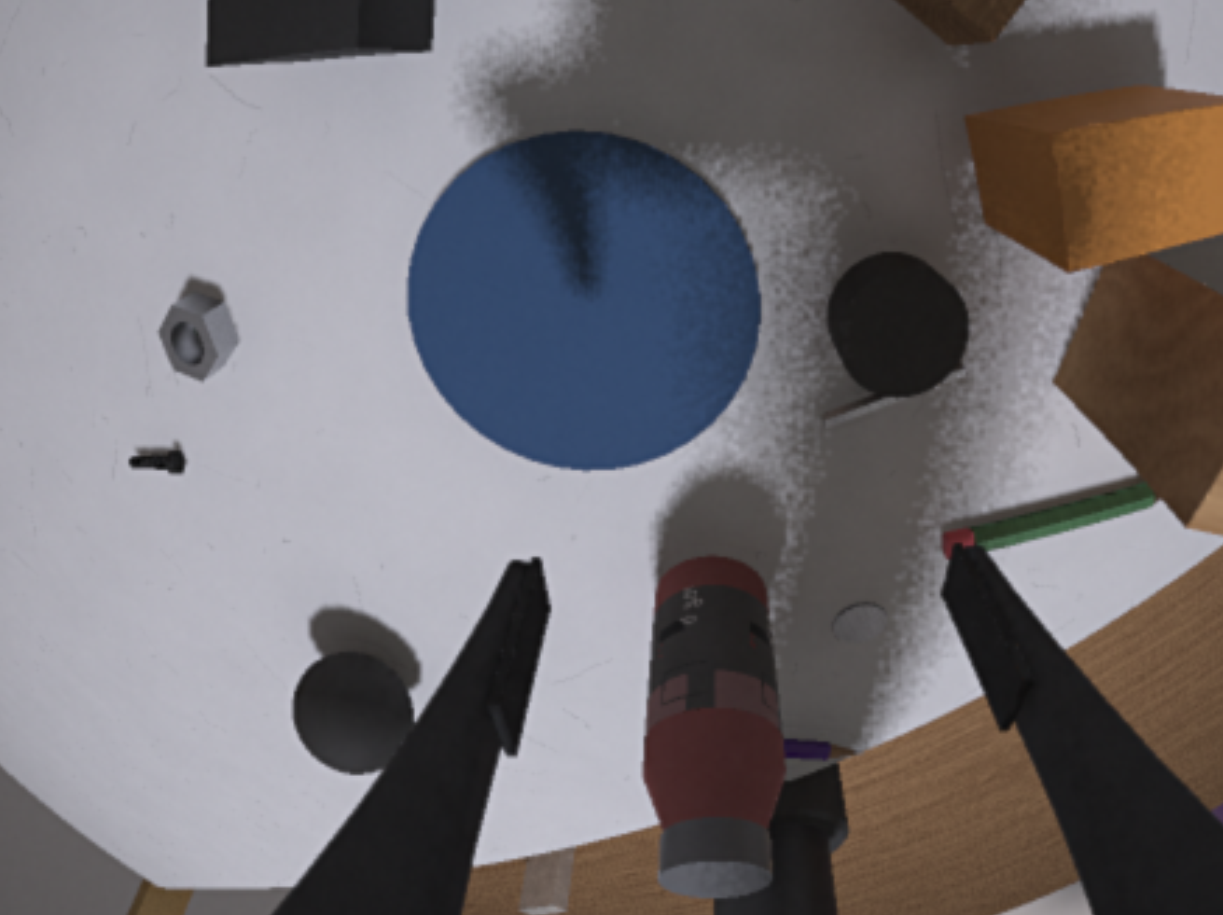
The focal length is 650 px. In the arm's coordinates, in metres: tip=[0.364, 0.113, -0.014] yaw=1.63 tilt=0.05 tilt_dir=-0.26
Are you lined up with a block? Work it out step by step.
Block: pixel (1115, 172)
Going straight down, the gripper lands at: (731, 385)
Offset right in the image ≈ 0.082 m
Offset up in the image ≈ 0.073 m
Image right, in the arm's axes = (cos(yaw), sin(yaw)) = (cos(1.63), sin(1.63)) = (-0.059, 0.998)
Image up, in the arm's axes = (-sin(yaw), cos(yaw)) = (-0.998, -0.059)
Move = offset right · image right + offset up · image up = 0.082 · (-0.059, 0.998) + 0.073 · (-0.998, -0.059) = (-0.078, 0.078) m
Target = tip + move = (0.364, 0.113) + (-0.078, 0.078) = (0.286, 0.191) m
Distance to move = √((-0.078)² + 0.078²) = 0.110 m
Lined up (within 0.02 m)? 0.110 ≥ 0.02, so no
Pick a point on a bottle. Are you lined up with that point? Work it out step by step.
Bottle: pixel (712, 728)
Going straight down, the gripper lands at: (731, 385)
Offset right in the image ≈ -0.006 m
Offset up in the image ≈ -0.070 m
Image right, in the arm's axes = (cos(yaw), sin(yaw)) = (cos(1.63), sin(1.63)) = (-0.059, 0.998)
Image up, in the arm's axes = (-sin(yaw), cos(yaw)) = (-0.998, -0.059)
Move = offset right · image right + offset up · image up = -0.006 · (-0.059, 0.998) + (-0.070) · (-0.998, -0.059) = (0.070, -0.002) m
Target = tip + move = (0.364, 0.113) + (0.070, -0.002) = (0.434, 0.111) m
Distance to move = √(0.070² + (-0.002)²) = 0.070 m
Lined up (within 0.02 m)? 0.070 ≥ 0.02, so no
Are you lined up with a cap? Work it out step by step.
Cap: pixel (896, 325)
Going straight down, the gripper lands at: (731, 385)
Offset right in the image ≈ 0.043 m
Offset up in the image ≈ 0.023 m
Image right, in the arm's axes = (cos(yaw), sin(yaw)) = (cos(1.63), sin(1.63)) = (-0.059, 0.998)
Image up, in the arm's axes = (-sin(yaw), cos(yaw)) = (-0.998, -0.059)
Move = offset right · image right + offset up · image up = 0.043 · (-0.059, 0.998) + 0.023 · (-0.998, -0.059) = (-0.025, 0.042) m
Target = tip + move = (0.364, 0.113) + (-0.025, 0.042) = (0.339, 0.155) m
Distance to move = √((-0.025)² + 0.042²) = 0.049 m
Lined up (within 0.02 m)? 0.049 ≥ 0.02, so no
